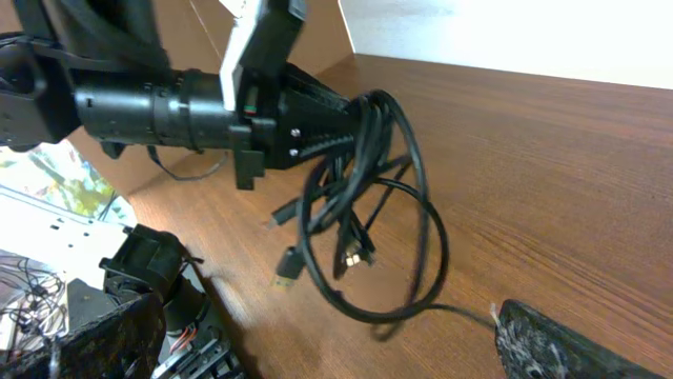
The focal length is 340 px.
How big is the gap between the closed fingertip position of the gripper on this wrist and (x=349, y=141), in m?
0.184

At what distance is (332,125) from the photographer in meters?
0.255

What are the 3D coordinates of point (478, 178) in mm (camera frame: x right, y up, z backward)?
(226, 17, -530)

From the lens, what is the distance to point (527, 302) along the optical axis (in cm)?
37.0

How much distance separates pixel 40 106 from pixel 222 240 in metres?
0.429

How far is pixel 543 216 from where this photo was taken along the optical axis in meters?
0.443

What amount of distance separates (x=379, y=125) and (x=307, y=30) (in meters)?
0.899

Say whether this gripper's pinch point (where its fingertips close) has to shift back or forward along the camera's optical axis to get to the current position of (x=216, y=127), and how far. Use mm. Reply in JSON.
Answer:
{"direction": "forward", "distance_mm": 141}

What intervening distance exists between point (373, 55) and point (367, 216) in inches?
27.26

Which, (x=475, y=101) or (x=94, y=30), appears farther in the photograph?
(x=475, y=101)

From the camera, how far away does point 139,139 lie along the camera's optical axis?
9.47 inches

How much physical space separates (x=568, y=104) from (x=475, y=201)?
27.7cm

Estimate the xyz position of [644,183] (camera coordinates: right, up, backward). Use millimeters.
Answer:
(396, 7, -431)

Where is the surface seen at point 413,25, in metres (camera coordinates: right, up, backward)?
(0.205, 0.418, -0.870)

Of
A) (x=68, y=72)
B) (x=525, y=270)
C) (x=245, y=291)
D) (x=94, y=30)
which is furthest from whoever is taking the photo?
(x=245, y=291)

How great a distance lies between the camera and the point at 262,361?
420mm

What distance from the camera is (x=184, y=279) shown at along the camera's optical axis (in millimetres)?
448

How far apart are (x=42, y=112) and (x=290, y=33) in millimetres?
171

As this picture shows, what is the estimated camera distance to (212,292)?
533 mm

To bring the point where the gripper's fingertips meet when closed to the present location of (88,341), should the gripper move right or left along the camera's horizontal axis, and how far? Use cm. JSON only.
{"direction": "left", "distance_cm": 4.8}

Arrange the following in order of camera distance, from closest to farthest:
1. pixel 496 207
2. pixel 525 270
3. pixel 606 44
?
1. pixel 525 270
2. pixel 496 207
3. pixel 606 44

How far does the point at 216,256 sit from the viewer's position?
1.947 ft

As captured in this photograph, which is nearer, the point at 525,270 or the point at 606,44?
the point at 525,270

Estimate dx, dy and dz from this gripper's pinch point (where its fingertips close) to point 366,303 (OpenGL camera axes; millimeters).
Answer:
(42, -110, -338)

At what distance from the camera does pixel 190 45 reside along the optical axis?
84.9 cm

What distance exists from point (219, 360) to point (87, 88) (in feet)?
1.090

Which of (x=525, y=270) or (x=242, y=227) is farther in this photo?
(x=242, y=227)
